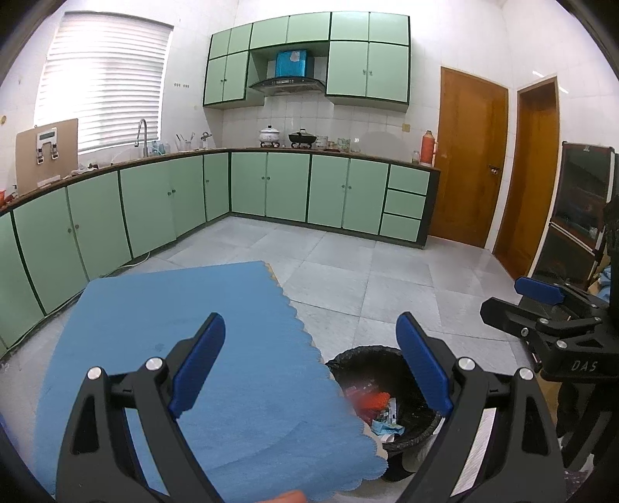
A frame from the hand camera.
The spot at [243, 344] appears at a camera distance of 0.38 m.
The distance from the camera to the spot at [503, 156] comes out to 1.90 m.
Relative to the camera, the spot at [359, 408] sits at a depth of 0.61 m.
